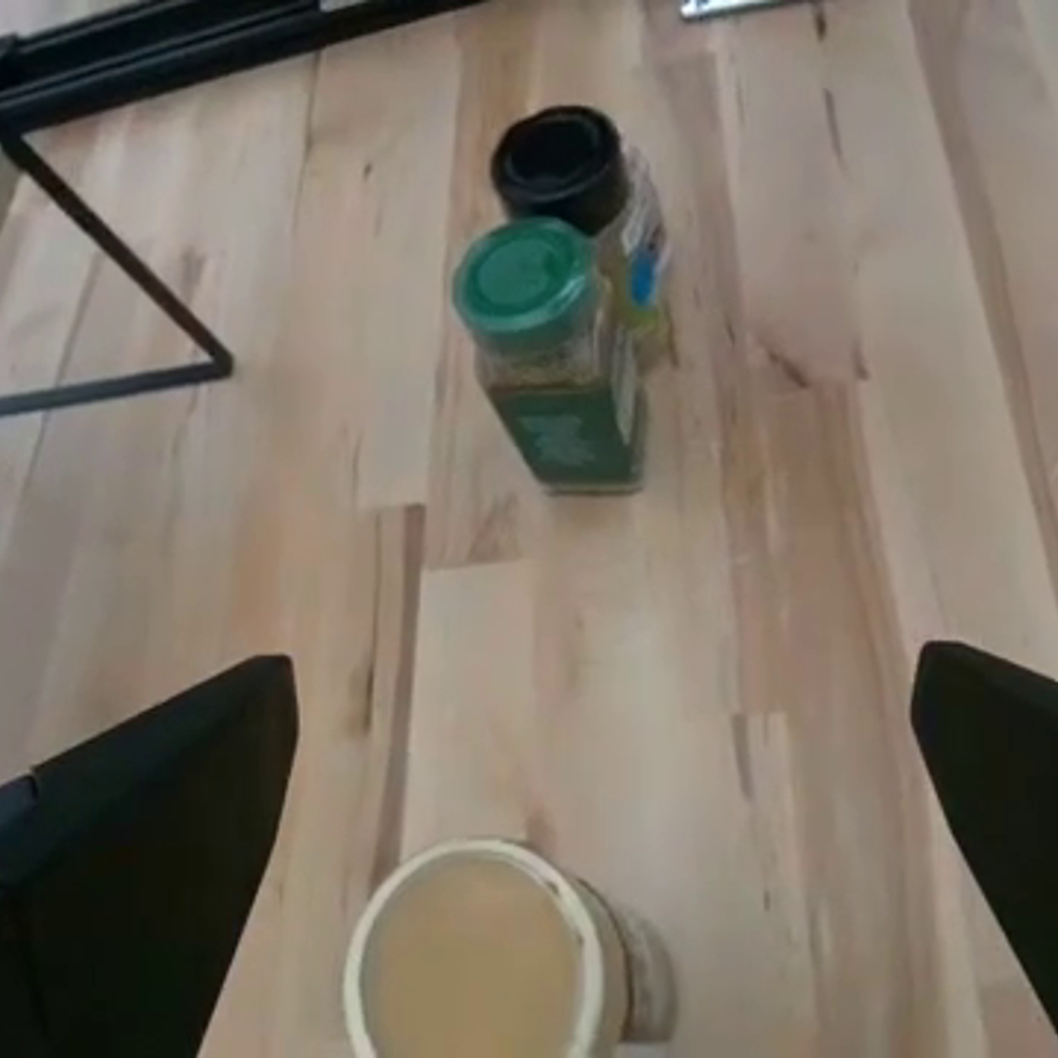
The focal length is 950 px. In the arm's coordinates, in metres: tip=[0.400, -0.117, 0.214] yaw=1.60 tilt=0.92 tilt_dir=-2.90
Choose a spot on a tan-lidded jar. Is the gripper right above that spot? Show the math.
Tan-lidded jar: at (498, 965)
Going straight down, the gripper lands at: (743, 957)
Offset right in the image ~ -0.045 m
Offset up in the image ~ -0.014 m
Image right, in the arm's axes = (cos(yaw), sin(yaw)) = (cos(1.60), sin(1.60)) = (-0.029, 1.000)
Image up, in the arm's axes = (-sin(yaw), cos(yaw)) = (-1.000, -0.029)
Move = offset right * image right + offset up * image up = -0.045 * (-0.029, 1.000) + (-0.014) * (-1.000, -0.029) = (0.015, -0.045) m
Target = tip + move = (0.400, -0.117) + (0.015, -0.045) = (0.415, -0.162) m
Distance to move = sqrt(0.015**2 + (-0.045)**2) = 0.047 m
Lined up (within 0.02 m)? 0.047 >= 0.02, so no
